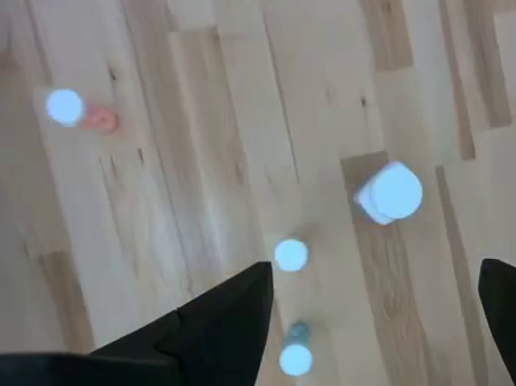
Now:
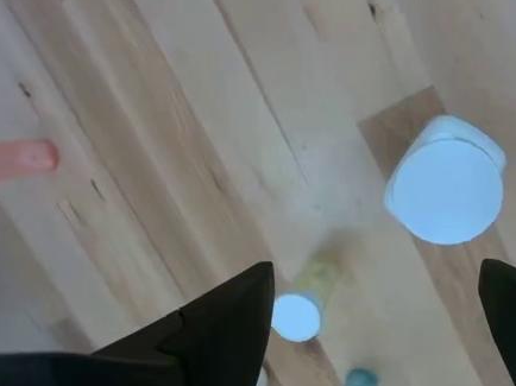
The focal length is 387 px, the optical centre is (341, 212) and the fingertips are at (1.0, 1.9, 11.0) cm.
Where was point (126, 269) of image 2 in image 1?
[140, 222]
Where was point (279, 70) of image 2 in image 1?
[301, 116]
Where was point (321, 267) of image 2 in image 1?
[293, 243]
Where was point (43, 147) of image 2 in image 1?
[112, 115]
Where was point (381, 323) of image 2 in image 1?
[322, 289]
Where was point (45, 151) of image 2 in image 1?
[112, 118]
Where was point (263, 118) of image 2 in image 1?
[282, 140]
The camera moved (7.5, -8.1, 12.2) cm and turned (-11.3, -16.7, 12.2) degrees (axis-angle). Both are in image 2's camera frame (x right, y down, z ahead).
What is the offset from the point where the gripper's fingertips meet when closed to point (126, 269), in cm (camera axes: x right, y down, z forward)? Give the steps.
Match in image 1: (140, 222)
Lens distortion: small
Corrected for the turn = (140, 222) rotated by (11.3, 16.7, -12.2) degrees = (265, 175)
Parallax in x = 265 - 126 = 139 px
Pixels from centre = 265 - 341 = -76 px
Depth = (focal length · move right - pixels from centre · move ahead) / parallax = (387 · 7.5 - (-76) · 12.2) / 139 = (2902.5 - (-927.2)) / 139 = 3829.7 / 139 = 27.6 cm
Right of the camera ≈ -15.5 cm
Down from the camera ≈ 4.1 cm
From the fingertips = (right, down, depth) - fingertips = (-15.5, 4.1, 27.6) - (1.0, 1.9, 11.0) = (-16.5, 2.2, 16.6) cm
If I closed now, would that point be between the fingertips? no
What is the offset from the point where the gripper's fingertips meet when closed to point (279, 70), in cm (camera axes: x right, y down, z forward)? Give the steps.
Match in image 1: (301, 116)
Lens distortion: small
Corrected for the turn = (301, 116) rotated by (11.3, 16.7, -12.2) degrees = (386, 28)
Parallax in x = 386 - 279 = 107 px
Pixels from centre = 386 - 341 = 45 px
Depth = (focal length · move right - pixels from centre · move ahead) / parallax = (387 · 7.5 - 45 · 12.2) / 107 = (2902.5 - 549) / 107 = 2353.5 / 107 = 22.0 cm
Right of the camera = (x - centre x) · depth / focal length = (279 - 341) · 22.0 / 387 = -3.5 cm
Down from the camera = (y - centre y) · depth / focal length = (70 - 212) · 22.0 / 387 = -8.1 cm
From the fingertips = (right, down, depth) - fingertips = (-3.5, -8.1, 22.0) - (1.0, 1.9, 11.0) = (-4.5, -10.0, 11.0) cm
If I closed now, would that point be between the fingertips? no
